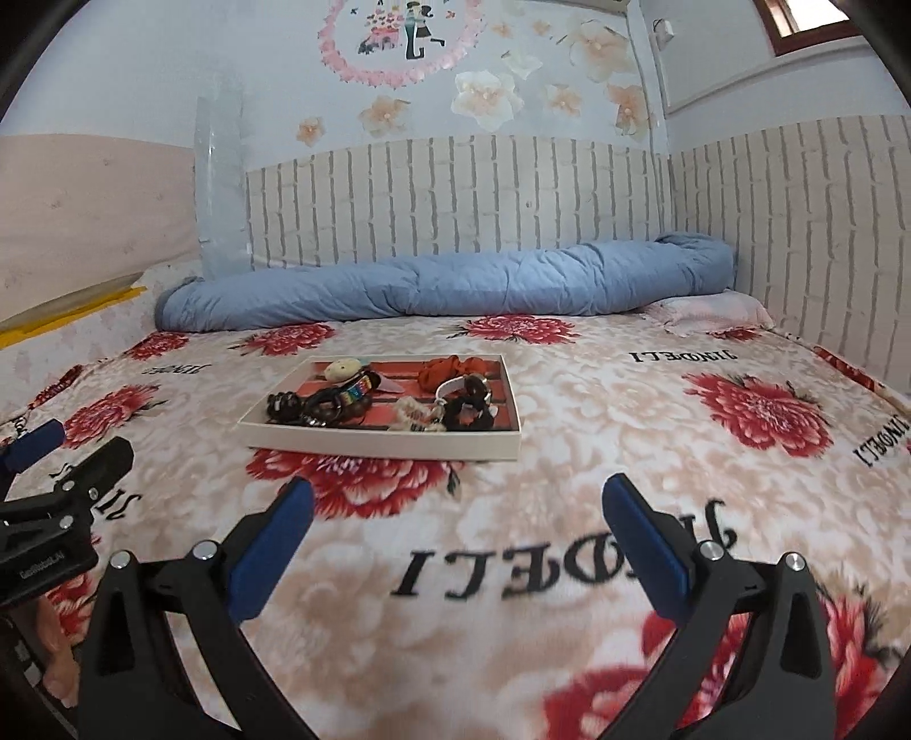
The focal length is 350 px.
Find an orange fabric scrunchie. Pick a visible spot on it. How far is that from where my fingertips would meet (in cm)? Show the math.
Where the fingertips would meet: at (459, 470), depth ≈ 12.9 cm
Orange fabric scrunchie: at (434, 373), depth ≈ 49.3 cm
Ahead = object depth - fingertip depth = 49.3 - 12.9 = 36.4 cm
Right of the fingertips ≈ -3.2 cm
Down from the fingertips ≈ -3.6 cm
Straight-line distance = √(ahead² + right² + down²) = √(36.4² + (-3.2)² + (-3.6)²) = 36.7 cm
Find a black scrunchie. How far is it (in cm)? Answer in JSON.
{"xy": [454, 407], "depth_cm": 41.7}
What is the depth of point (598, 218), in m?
1.230
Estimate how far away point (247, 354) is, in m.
0.717
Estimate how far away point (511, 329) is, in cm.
79.9
